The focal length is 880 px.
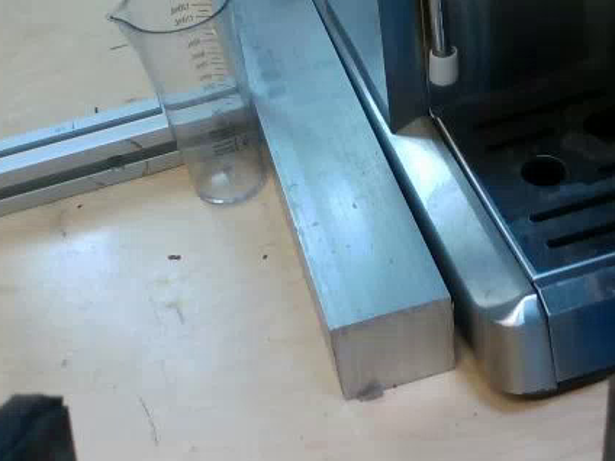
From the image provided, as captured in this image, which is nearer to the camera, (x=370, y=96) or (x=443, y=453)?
(x=443, y=453)

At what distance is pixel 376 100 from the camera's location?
43.4cm

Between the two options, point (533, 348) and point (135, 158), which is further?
point (135, 158)

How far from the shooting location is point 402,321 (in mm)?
349

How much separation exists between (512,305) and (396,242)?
2.30 inches

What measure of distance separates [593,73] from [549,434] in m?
0.173

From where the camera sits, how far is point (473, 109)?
0.411 meters

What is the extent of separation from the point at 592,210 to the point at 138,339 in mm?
216

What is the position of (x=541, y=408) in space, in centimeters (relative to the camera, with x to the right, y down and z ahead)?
(9.7, 7.4, 36.3)

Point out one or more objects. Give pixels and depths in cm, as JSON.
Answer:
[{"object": "table", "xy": [60, 318], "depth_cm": 43.9}, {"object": "metal bar", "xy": [334, 189], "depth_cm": 39.8}]

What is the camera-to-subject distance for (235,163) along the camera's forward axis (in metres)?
0.460

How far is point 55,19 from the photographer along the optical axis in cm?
63.6

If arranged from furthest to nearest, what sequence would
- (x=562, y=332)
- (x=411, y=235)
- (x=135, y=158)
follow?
(x=135, y=158) > (x=411, y=235) > (x=562, y=332)

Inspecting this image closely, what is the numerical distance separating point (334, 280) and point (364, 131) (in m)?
0.094

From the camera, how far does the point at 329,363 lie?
0.395 meters

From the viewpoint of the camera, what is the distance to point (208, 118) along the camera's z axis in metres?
0.436

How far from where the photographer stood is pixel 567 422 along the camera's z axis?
1.171ft

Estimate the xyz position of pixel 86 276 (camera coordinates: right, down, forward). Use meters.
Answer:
(-0.114, 0.024, 0.457)
